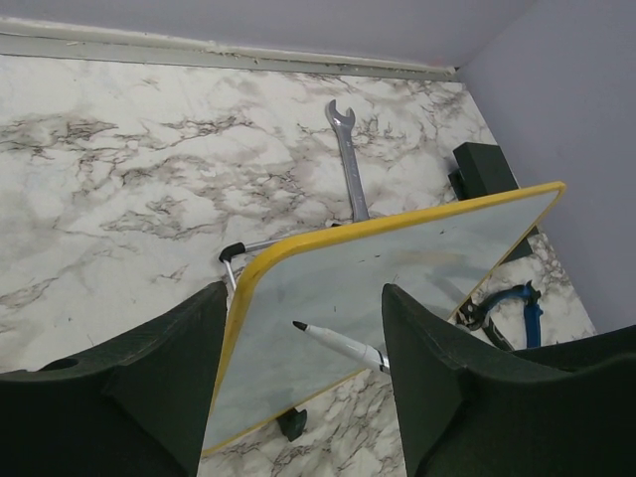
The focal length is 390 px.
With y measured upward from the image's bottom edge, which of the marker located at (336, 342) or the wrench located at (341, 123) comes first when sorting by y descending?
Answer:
the wrench
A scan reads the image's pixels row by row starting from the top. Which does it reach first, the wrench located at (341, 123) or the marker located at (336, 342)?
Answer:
the wrench
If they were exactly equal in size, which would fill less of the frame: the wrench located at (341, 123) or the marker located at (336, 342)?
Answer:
the wrench
